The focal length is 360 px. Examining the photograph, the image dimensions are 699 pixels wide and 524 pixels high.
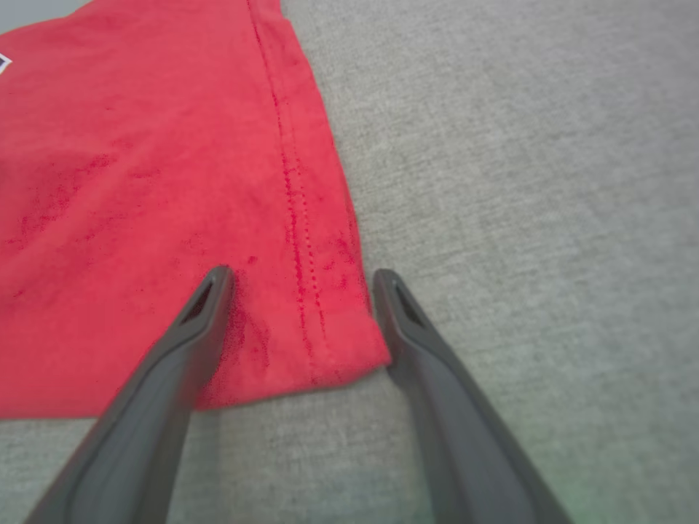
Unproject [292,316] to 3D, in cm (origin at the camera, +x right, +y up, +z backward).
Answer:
(-1.6, -1.5, -9.6)

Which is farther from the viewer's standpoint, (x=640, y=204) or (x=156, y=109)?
(x=156, y=109)

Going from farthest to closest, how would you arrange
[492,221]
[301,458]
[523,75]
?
[523,75], [492,221], [301,458]

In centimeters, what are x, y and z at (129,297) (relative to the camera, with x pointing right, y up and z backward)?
(-6.6, -1.1, -9.9)

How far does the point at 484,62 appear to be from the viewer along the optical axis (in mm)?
129

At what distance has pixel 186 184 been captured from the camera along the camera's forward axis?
0.115 metres

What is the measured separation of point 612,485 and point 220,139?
0.141 meters

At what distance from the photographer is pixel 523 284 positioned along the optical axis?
0.301 feet

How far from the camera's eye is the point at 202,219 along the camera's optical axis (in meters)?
0.109

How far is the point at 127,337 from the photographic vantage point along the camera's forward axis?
0.094m

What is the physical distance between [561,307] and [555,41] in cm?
10.1

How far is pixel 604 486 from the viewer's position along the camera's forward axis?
0.238ft

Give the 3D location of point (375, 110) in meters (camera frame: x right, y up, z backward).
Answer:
(0.009, 0.052, -0.124)

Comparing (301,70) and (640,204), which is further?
(301,70)

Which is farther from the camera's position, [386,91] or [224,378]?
[386,91]

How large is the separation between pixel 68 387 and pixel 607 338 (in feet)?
0.448

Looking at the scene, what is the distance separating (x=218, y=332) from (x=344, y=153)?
0.228ft

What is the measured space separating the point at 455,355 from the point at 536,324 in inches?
0.89

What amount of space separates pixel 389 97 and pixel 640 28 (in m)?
0.090

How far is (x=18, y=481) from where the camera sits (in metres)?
0.081

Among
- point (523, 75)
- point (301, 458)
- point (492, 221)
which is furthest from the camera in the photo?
point (523, 75)

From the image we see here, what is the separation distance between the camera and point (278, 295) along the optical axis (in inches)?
3.89

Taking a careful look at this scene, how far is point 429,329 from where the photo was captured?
8.4 centimetres
